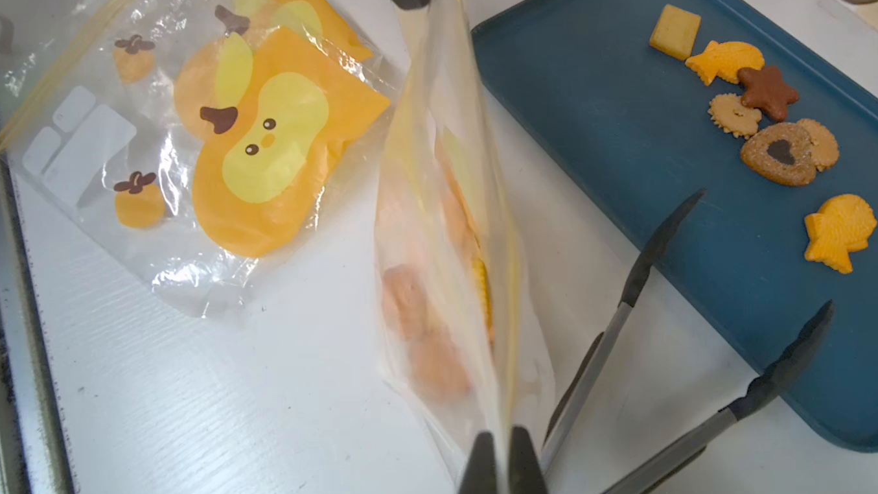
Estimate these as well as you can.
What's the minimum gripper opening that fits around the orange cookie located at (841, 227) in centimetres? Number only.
5
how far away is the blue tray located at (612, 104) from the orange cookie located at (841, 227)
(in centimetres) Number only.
18
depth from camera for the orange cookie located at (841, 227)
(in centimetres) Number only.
30
